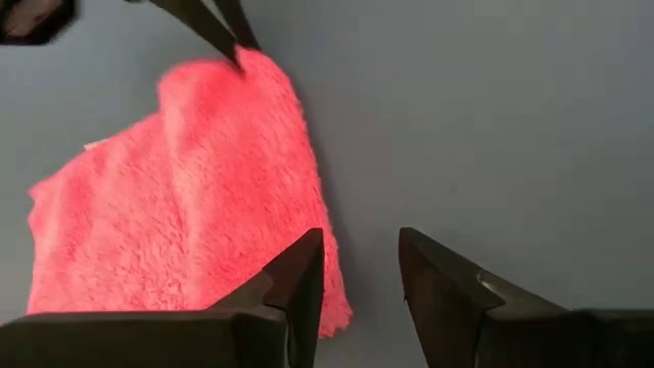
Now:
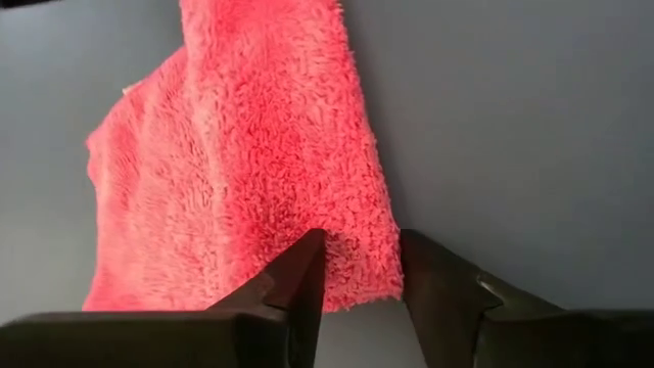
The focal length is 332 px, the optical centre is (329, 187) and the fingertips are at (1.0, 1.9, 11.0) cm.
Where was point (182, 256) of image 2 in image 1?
[131, 305]
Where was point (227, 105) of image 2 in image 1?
[208, 167]
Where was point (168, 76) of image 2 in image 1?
[138, 139]
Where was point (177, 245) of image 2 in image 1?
[127, 295]
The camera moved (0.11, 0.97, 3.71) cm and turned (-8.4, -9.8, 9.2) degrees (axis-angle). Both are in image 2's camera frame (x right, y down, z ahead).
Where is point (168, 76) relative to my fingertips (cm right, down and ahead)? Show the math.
Match in image 1: (138, 139)
Lens distortion: small
With the camera's turn undone = (138, 139) rotated by (8.4, 9.8, -9.2) degrees = (195, 119)
Shift in y = 119 - 76 = 43 px
Pixels from centre = 119 - 187 = -68 px
Depth = (focal length · move down - pixels from centre · move ahead) / shift = (332 · 0.97 - (-68) · 3.71) / 43 = (322.04 - (-252.28)) / 43 = 574.32 / 43 = 13.4 cm
Right of the camera = (x - centre x) · depth / focal length = (168 - 329) · 13.4 / 332 = -6.5 cm
Down from the camera = (y - centre y) · depth / focal length = (76 - 187) · 13.4 / 332 = -4.5 cm
Offset = (right, down, depth) - fingertips = (-6.5, -4.5, 13.4) - (1.0, 1.9, 11.0) = (-7.5, -6.4, 2.4) cm
Between the fingers? no
